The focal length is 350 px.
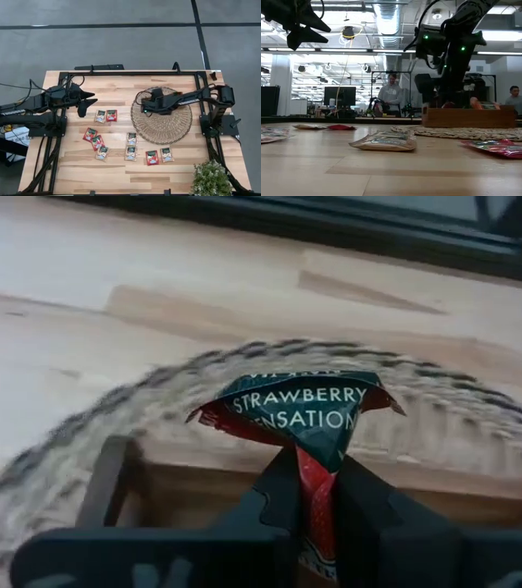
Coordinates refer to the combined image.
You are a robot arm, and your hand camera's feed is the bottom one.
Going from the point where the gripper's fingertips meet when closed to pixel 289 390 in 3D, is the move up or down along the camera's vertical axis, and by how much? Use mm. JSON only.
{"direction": "up", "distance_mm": 20}

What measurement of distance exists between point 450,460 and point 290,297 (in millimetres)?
138

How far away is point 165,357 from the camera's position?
209mm

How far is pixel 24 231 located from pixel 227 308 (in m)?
0.158

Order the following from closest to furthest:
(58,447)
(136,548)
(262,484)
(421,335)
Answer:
(136,548)
(262,484)
(58,447)
(421,335)

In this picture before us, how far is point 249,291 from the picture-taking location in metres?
0.237

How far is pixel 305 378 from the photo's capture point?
87mm

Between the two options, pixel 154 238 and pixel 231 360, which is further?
pixel 154 238

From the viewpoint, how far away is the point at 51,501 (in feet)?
0.539

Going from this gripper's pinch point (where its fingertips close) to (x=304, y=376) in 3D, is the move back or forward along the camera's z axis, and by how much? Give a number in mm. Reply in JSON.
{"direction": "back", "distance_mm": 21}

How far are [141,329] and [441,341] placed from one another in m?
0.189

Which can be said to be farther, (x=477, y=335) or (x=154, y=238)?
(x=154, y=238)

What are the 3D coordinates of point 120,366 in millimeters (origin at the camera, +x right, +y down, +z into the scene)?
(-80, -15, 205)

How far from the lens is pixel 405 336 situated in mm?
223

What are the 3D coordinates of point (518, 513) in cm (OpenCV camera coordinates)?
(10.3, 4.9, 13.5)

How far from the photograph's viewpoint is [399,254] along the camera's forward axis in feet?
0.846

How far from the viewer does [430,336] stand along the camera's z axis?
224mm

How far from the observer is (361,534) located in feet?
0.214

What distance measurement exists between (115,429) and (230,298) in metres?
0.109

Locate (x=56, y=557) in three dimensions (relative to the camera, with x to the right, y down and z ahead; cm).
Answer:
(-2.1, 1.7, 3.7)

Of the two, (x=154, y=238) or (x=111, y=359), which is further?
(x=154, y=238)

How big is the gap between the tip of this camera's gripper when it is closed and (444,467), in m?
0.108

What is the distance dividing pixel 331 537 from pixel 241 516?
3.0cm

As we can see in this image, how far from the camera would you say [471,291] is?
246mm

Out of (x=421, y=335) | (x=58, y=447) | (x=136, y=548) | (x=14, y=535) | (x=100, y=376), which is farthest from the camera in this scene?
(x=421, y=335)

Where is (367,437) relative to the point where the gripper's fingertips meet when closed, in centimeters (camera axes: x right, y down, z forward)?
(4.0, 0.5, 7.5)
